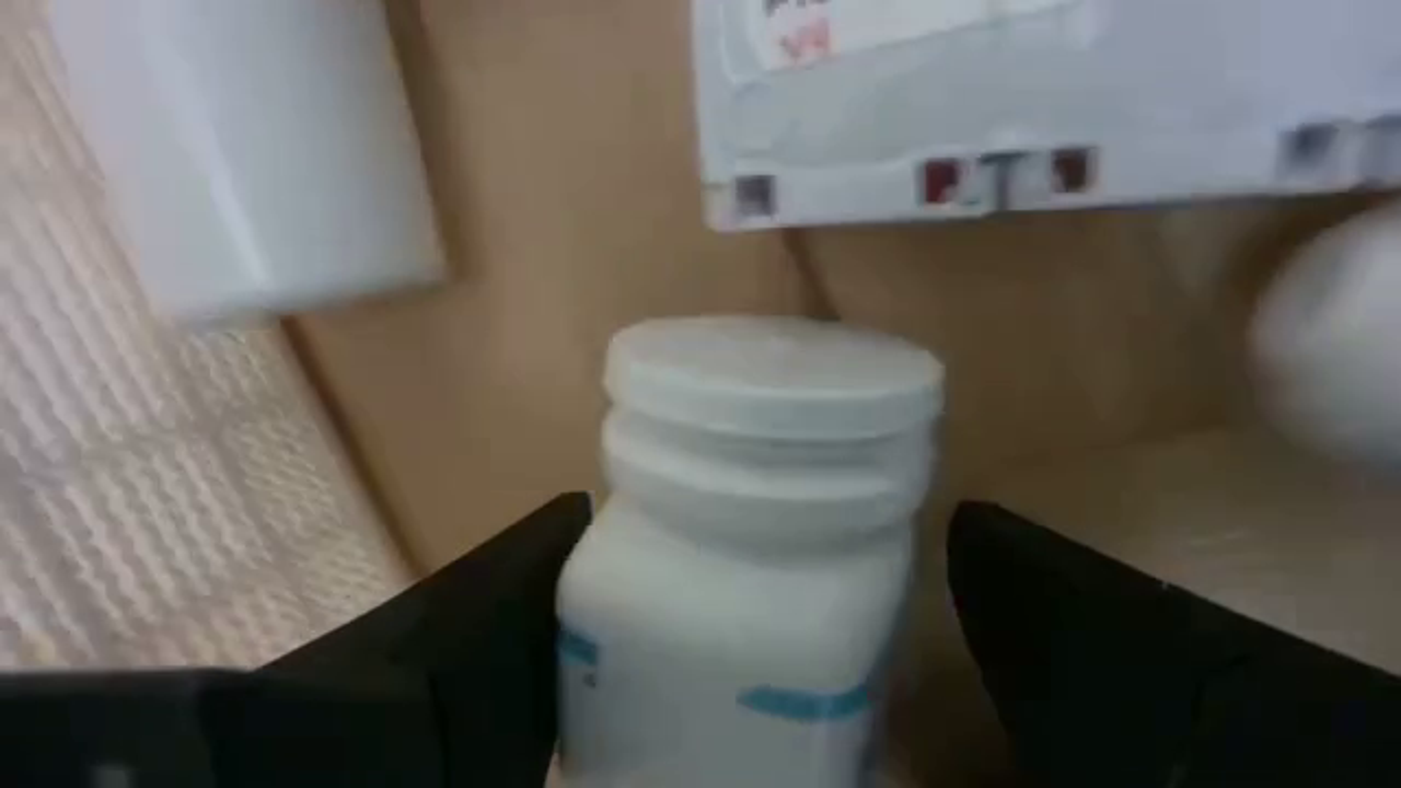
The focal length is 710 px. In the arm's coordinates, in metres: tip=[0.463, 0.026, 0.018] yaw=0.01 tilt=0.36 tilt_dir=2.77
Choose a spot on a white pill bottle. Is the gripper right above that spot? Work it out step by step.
White pill bottle: at (756, 504)
Spot straight below the gripper: (771, 524)
Offset right in the image ≈ 0.007 m (measured parallel to the ground, though from here the point appears left of the landing spot)
Offset up in the image ≈ 0.017 m
Image right, in the arm's axes = (cos(yaw), sin(yaw)) = (cos(0.01), sin(0.01)) = (1.000, 0.010)
Image up, in the arm's axes = (-sin(yaw), cos(yaw)) = (-0.010, 1.000)
Move = offset right * image right + offset up * image up = 0.007 * (1.000, 0.010) + 0.017 * (-0.010, 1.000) = (0.007, 0.017) m
New position = tip + move = (0.463, 0.026) + (0.007, 0.017) = (0.470, 0.043) m
Distance to move = sqrt(0.007^2 + 0.017^2) = 0.018 m
Lined up (within 0.02 m)? 0.018 < 0.02, so yes
